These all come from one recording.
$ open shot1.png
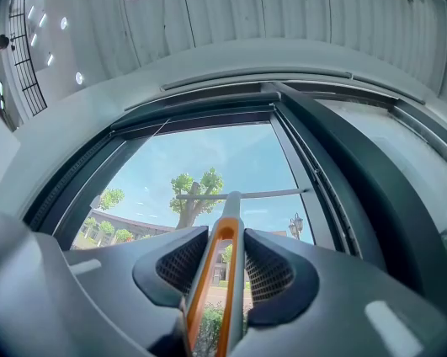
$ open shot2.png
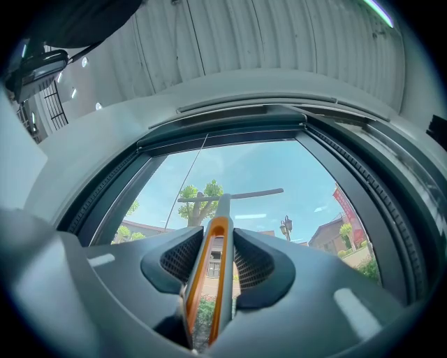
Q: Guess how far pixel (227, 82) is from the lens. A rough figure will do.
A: 841 millimeters
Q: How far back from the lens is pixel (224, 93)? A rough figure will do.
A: 886 millimeters
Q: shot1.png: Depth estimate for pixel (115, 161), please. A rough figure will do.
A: 538 millimeters
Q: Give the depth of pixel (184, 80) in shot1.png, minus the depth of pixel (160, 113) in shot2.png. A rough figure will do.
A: 207 millimeters
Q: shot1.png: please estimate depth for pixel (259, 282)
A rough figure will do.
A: 75 millimeters
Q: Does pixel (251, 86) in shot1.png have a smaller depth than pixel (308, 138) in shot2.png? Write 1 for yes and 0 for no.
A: 0
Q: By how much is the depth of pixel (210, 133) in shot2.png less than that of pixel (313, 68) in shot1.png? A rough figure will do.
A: 296 millimeters
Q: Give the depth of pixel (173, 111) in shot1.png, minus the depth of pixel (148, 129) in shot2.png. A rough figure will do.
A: -138 millimeters
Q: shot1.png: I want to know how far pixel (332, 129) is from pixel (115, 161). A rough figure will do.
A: 829 millimeters
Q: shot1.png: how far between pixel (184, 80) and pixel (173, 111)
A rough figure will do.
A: 773 millimeters
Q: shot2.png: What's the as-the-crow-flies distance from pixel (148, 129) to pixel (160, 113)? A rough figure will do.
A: 233 millimeters
